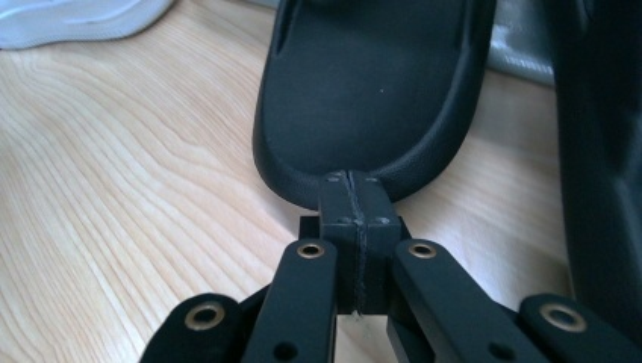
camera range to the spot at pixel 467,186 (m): 0.131
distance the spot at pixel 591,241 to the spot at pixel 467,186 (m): 0.069
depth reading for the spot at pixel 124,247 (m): 0.159
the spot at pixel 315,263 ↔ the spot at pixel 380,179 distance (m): 0.041
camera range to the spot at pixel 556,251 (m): 0.111
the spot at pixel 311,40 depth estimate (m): 0.161
